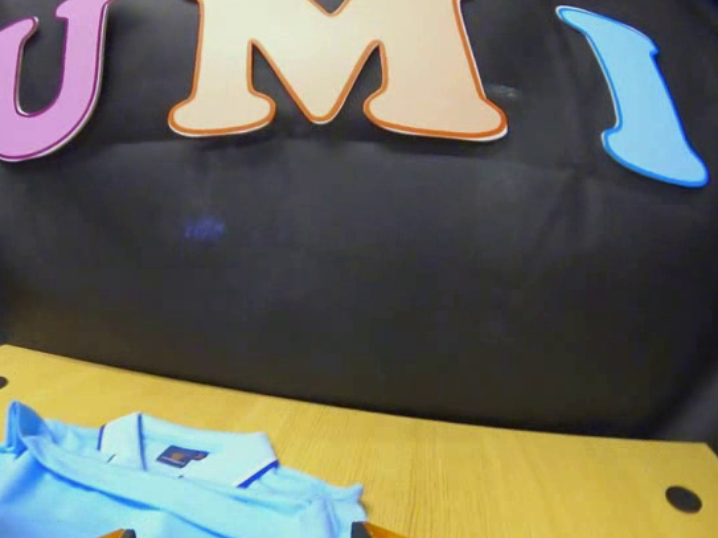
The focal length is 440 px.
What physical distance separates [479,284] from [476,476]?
22.0cm

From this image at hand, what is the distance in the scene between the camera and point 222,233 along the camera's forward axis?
0.460 metres

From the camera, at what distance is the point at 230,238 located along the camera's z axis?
46.1 cm

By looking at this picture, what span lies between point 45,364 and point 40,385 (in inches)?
2.92

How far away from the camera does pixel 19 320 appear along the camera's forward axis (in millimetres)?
490

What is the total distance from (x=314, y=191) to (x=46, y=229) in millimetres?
360

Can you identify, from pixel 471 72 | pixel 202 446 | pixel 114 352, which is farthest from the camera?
pixel 114 352

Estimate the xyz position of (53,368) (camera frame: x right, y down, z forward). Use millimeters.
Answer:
(-437, 148, 481)

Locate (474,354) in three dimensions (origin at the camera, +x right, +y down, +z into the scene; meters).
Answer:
(0.133, 0.102, 0.461)

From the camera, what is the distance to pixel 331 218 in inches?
17.84

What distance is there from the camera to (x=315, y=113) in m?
0.438

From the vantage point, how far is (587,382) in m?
0.450

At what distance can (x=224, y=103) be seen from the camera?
433 mm

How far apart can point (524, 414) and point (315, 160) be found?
406mm

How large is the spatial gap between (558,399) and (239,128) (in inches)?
19.92

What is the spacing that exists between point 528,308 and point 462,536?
10.93 inches

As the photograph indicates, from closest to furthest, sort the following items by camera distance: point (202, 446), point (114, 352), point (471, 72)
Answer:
point (202, 446), point (471, 72), point (114, 352)

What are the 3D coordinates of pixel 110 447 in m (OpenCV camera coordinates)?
(-0.225, 0.183, 0.309)

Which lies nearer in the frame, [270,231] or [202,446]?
[202,446]

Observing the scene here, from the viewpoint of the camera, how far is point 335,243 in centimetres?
45.6

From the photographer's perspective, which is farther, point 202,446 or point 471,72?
point 471,72

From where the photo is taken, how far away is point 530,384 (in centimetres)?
45.9
